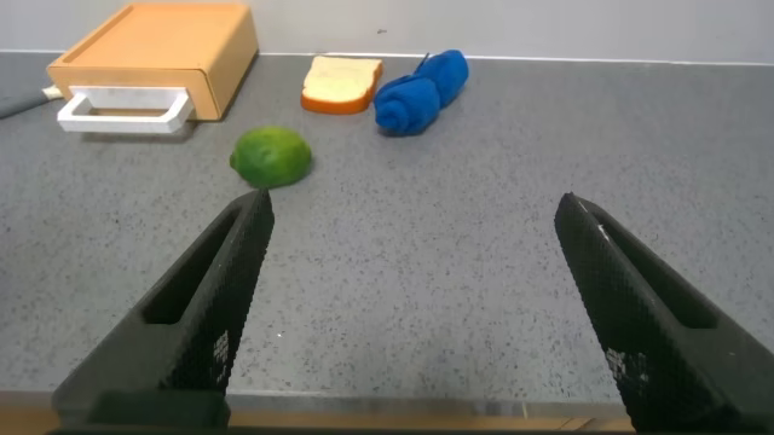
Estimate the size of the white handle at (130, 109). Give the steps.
Physical size ≈ 15.6 cm
Opposite edges: (62, 108), (191, 110)
Size in pixels = √((191 - 62)² + (110 - 108)²) = 129 px
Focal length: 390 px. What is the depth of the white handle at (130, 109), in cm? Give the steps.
Distance = focal length × physical size / size in pixels = 390 × 15.6 / 129 = 47.2 cm
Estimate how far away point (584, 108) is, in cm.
55.7
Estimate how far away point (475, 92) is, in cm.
58.9
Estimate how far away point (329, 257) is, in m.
0.382
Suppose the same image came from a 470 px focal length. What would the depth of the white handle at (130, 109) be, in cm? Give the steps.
Distance = focal length × physical size / size in pixels = 470 × 15.6 / 129 = 56.8 cm
